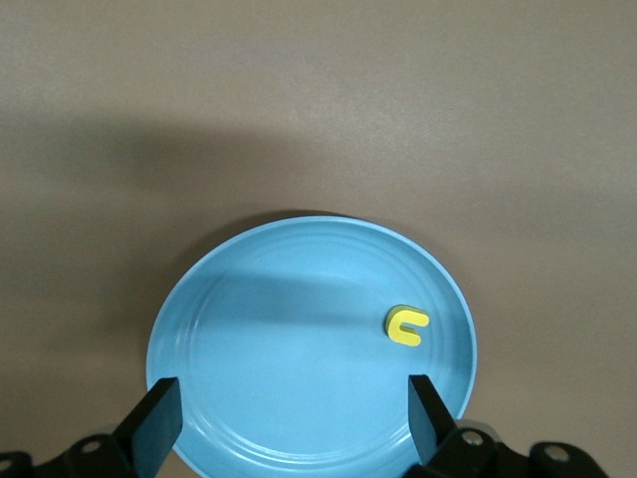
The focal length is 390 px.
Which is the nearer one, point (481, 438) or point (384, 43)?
point (481, 438)

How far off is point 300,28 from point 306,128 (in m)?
0.05

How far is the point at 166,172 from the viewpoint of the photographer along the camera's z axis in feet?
0.70

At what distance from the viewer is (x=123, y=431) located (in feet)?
0.37

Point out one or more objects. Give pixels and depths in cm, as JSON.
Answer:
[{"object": "yellow letter", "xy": [406, 325], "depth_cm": 24.5}]

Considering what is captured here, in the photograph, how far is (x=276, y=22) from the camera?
0.20 meters

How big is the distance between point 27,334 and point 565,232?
1.113 ft

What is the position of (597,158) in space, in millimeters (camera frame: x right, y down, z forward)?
(170, -50, 234)

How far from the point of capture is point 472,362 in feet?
0.76

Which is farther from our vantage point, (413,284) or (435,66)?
(413,284)

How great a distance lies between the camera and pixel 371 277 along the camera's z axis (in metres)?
0.24

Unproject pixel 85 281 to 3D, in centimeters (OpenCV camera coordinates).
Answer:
(-13.9, 2.4, 22.5)

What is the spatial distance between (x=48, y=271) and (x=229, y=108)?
14.2 centimetres

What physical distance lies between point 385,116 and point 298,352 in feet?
0.50

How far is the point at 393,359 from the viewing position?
0.25 metres

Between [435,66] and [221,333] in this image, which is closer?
[435,66]

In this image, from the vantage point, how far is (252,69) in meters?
0.20

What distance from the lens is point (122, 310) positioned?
0.759ft
